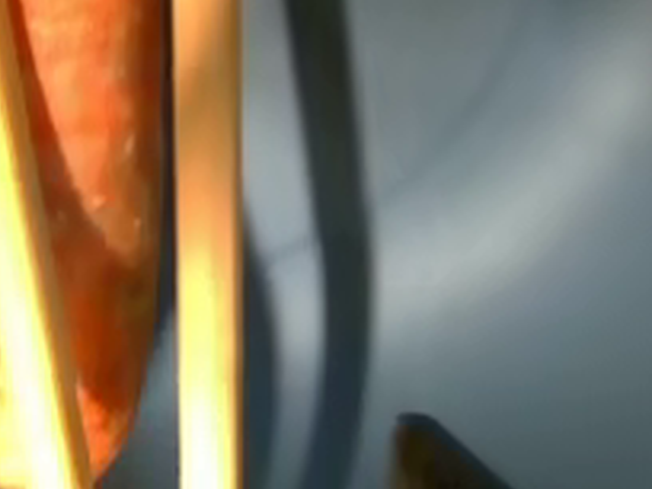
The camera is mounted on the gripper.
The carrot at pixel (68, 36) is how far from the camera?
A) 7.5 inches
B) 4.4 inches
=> B) 4.4 inches
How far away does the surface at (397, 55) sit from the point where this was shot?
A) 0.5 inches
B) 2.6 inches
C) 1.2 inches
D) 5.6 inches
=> D) 5.6 inches
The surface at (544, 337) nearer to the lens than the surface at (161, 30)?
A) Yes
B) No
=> B) No
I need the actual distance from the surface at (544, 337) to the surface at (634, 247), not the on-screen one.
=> 0.7 inches
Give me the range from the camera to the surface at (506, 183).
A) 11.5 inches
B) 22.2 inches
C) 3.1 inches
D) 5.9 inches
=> D) 5.9 inches
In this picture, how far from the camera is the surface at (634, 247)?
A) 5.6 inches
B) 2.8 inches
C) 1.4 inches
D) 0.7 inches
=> A) 5.6 inches
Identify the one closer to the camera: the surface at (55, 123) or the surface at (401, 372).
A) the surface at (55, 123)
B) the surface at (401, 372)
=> A) the surface at (55, 123)
